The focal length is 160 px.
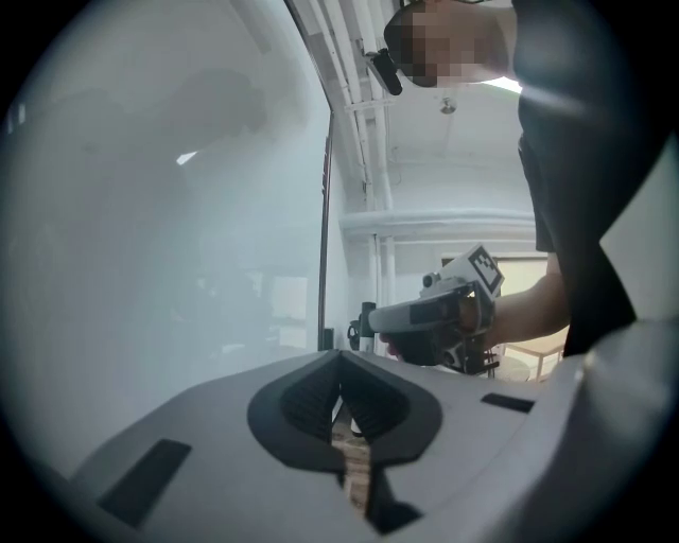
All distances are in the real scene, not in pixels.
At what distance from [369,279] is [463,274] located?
1637 mm

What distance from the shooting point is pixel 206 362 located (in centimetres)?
7.2

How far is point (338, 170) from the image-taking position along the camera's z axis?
167.1 centimetres

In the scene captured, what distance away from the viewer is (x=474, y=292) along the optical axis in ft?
0.486

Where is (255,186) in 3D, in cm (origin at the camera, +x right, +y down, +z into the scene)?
(-7.1, -7.3, 11.7)

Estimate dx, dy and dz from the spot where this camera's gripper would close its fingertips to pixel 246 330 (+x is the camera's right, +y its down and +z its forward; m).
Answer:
(-0.078, -0.009, -0.002)

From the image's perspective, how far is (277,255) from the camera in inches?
5.99

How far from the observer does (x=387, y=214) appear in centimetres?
149.9

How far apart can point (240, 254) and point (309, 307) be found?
12.9 cm

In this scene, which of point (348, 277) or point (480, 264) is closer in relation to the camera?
point (480, 264)

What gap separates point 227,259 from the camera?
0.095 m

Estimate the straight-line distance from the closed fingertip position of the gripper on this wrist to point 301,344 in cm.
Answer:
10.5

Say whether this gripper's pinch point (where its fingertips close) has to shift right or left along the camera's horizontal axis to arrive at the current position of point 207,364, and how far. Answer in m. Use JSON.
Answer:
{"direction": "left", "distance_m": 0.087}

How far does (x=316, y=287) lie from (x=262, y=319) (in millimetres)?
119

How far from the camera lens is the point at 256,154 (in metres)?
0.112

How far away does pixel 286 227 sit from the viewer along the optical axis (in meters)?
0.169

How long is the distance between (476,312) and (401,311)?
3.58 inches

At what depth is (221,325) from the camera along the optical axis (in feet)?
0.285

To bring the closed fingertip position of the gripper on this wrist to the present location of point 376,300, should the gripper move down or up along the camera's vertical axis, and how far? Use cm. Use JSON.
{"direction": "down", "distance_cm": 25.2}

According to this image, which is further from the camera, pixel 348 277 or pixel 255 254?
pixel 348 277

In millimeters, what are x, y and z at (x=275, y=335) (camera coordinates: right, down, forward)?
(-61, 61, 143)

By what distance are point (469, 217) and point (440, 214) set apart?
0.315m

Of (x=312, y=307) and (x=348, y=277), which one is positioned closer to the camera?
(x=312, y=307)

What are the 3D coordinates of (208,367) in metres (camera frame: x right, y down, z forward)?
(-0.079, 0.058, 0.073)

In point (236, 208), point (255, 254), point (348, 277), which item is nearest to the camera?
point (236, 208)

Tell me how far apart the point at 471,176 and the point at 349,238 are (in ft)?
6.677

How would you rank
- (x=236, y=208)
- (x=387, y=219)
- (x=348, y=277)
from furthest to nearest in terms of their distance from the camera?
(x=348, y=277), (x=387, y=219), (x=236, y=208)
